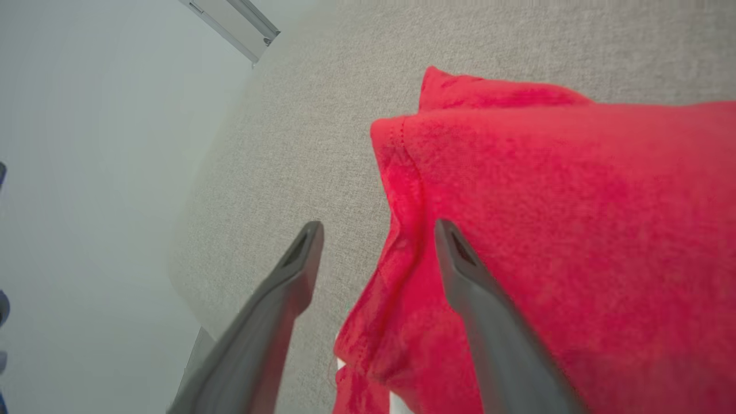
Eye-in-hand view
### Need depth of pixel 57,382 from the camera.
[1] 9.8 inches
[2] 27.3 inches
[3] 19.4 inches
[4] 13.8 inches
3

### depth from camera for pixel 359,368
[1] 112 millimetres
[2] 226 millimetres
1

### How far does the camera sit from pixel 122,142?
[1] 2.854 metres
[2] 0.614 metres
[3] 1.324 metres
2

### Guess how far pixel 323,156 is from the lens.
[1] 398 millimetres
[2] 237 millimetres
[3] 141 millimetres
2

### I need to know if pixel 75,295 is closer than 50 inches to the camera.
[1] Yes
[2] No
1

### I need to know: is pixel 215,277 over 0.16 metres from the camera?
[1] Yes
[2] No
1

